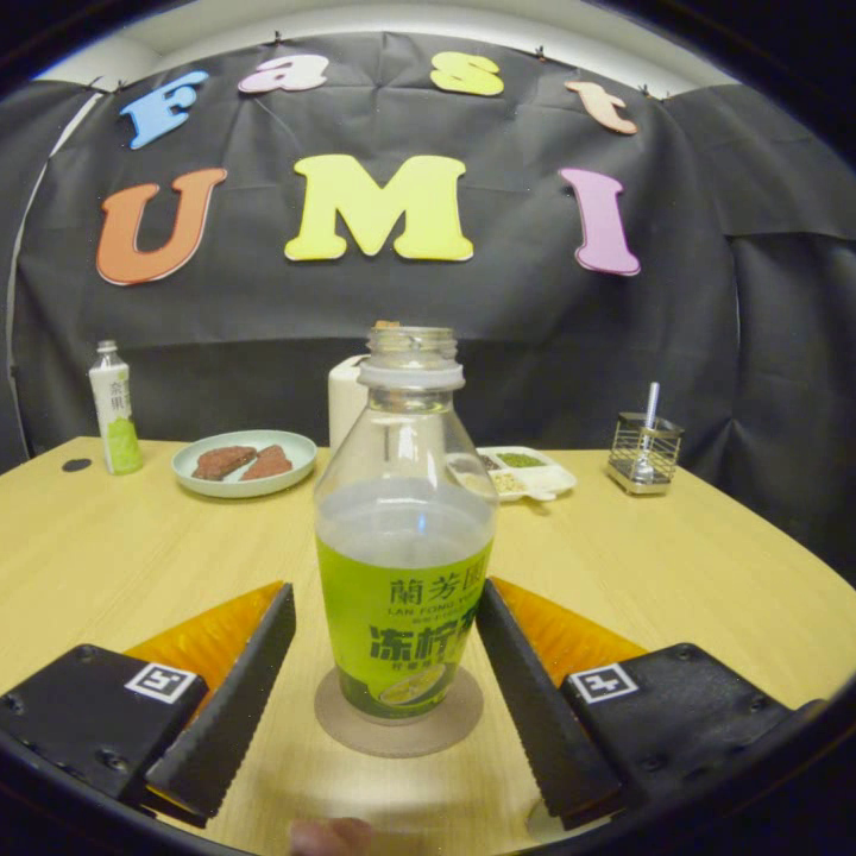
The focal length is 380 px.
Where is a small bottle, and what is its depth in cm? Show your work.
Position in the image: (404, 497)
Endpoints: (316, 529), (495, 517)
Apparent size = sqrt((495 - 316)^2 + (529 - 517)^2) = 179 px
Real size: about 5.6 cm
Depth = focal length * real size / apparent size = 380 * 5.6 / 179 = 11.9 cm
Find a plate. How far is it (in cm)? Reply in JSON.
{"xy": [300, 447], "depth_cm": 57.6}
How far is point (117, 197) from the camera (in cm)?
53.1
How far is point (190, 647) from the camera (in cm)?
8.8
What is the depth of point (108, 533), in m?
0.32
